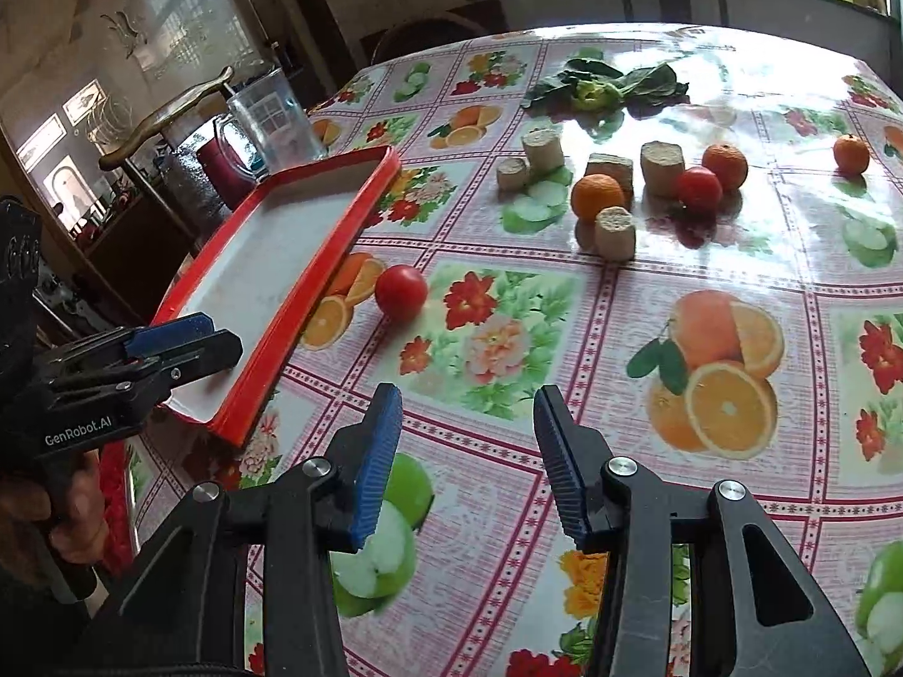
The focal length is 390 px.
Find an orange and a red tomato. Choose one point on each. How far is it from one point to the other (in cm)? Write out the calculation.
Orange: pixel (594, 192), depth ≈ 21.9 cm
Red tomato: pixel (399, 291), depth ≈ 21.7 cm
Gap in the image plane ≈ 13.1 cm
Depth gap = 21.9 − 21.7 = 0.2 cm
Total distance = √(gap in the image plane² + depth gap²) = √(13.1² + 0.2²) = 13.1 cm
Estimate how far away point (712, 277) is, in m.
0.181
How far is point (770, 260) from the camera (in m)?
0.173
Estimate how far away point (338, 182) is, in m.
0.389
